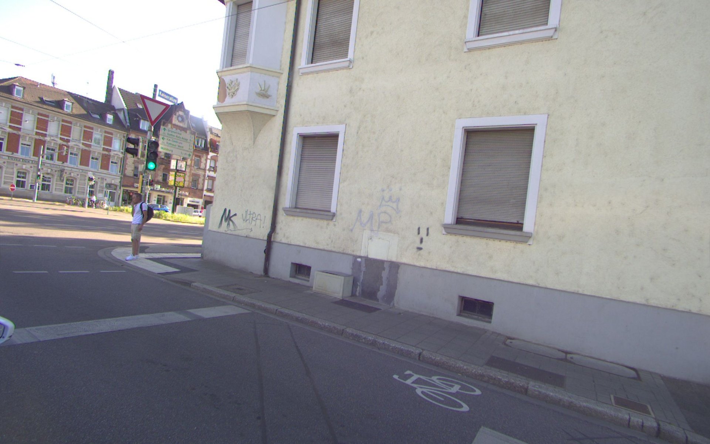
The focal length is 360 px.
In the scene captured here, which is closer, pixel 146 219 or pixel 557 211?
pixel 557 211

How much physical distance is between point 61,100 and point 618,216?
212 ft

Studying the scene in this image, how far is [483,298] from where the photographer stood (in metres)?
6.36

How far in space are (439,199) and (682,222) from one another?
3.54 metres

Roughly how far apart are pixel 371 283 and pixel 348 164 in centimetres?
257

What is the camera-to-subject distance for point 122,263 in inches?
354

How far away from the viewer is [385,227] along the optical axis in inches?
295

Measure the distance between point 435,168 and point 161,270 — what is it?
6744 mm

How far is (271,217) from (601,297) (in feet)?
23.0

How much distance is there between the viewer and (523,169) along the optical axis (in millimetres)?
6331

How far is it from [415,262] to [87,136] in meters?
59.3

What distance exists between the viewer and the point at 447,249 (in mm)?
6819

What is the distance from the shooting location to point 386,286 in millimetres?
7311

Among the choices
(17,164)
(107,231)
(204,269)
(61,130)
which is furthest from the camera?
(61,130)

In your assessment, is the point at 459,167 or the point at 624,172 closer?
the point at 624,172

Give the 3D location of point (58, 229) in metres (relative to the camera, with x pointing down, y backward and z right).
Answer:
(-0.09, -14.41, -11.75)

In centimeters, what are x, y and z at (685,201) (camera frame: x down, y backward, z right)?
(-41, -512, 460)

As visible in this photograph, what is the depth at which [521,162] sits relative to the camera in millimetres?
6363

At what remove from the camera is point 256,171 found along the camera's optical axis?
9.52 metres

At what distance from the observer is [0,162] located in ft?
141

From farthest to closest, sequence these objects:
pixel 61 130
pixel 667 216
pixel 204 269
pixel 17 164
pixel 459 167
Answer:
1. pixel 61 130
2. pixel 17 164
3. pixel 204 269
4. pixel 459 167
5. pixel 667 216

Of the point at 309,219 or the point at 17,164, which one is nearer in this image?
the point at 309,219

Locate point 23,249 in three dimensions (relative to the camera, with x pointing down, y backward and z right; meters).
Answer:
(0.42, -8.88, -8.12)
